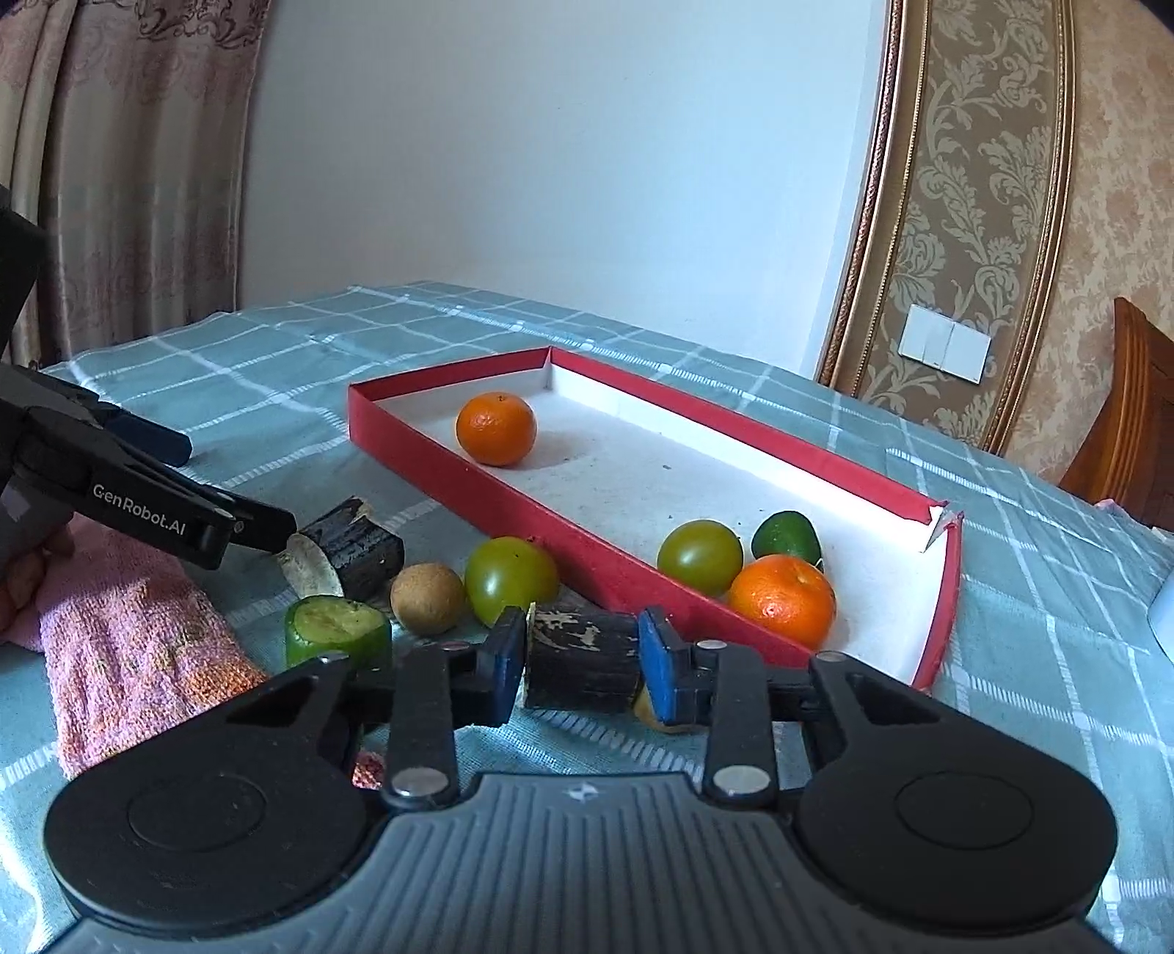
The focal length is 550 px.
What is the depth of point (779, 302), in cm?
87.1
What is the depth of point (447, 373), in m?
0.350
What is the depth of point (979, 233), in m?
0.662
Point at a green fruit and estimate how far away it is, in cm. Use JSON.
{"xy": [507, 571], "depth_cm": 18.8}
